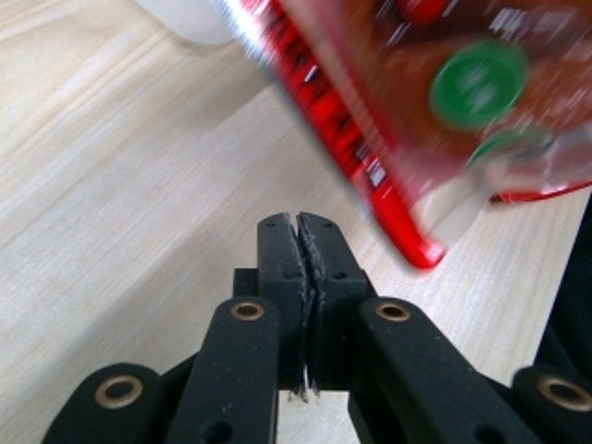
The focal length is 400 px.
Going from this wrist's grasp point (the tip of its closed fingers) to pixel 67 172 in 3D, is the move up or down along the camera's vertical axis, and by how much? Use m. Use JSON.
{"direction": "up", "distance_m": 0.027}

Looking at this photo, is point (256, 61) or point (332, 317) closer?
point (332, 317)

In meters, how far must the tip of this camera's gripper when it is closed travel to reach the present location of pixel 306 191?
0.07

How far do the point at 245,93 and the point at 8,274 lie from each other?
4.91 inches

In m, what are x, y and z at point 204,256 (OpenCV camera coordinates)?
(-0.036, 0.013, 0.154)

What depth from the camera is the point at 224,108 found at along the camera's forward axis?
0.18 m

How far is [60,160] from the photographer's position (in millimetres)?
149

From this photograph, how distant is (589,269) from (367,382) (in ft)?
1.02

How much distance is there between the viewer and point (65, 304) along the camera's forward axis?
0.430 feet

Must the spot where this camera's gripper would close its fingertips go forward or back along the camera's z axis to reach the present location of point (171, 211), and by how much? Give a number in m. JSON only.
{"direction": "forward", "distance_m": 0.042}

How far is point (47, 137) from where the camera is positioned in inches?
5.94

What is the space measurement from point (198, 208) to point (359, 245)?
0.232ft

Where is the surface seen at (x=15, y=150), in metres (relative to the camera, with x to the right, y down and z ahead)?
(-0.108, -0.028, 0.145)

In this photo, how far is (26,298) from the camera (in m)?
0.13

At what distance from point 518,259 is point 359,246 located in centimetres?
8.3

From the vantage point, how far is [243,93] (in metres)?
0.19

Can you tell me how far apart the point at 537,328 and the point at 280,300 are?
162 mm

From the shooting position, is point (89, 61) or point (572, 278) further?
point (572, 278)

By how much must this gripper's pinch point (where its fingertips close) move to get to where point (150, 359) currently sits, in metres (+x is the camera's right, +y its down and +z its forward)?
(-0.049, 0.040, 0.020)

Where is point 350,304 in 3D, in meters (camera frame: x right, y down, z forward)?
(0.010, 0.015, 0.075)

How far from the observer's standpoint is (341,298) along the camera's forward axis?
0.244 ft

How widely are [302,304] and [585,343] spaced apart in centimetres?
27.2

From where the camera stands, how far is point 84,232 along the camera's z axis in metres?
0.14

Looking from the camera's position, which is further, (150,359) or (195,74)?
(195,74)

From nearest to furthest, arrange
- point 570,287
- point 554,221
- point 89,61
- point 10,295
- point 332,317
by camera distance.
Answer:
point 332,317
point 10,295
point 89,61
point 554,221
point 570,287

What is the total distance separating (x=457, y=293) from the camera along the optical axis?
0.18 metres

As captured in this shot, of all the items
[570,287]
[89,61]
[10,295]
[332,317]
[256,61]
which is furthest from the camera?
[570,287]
